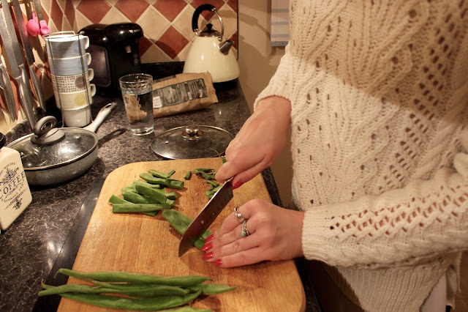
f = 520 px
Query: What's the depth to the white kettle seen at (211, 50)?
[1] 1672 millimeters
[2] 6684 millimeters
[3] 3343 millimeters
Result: [1]
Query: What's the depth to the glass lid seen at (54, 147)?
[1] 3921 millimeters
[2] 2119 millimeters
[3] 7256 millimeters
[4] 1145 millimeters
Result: [4]
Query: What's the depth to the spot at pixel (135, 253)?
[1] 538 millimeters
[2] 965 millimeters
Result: [2]
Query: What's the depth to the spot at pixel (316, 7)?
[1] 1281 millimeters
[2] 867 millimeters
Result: [2]
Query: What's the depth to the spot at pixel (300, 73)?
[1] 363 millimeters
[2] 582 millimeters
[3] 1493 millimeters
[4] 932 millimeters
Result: [4]
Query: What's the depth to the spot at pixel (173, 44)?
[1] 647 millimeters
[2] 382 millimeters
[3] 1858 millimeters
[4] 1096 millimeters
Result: [3]
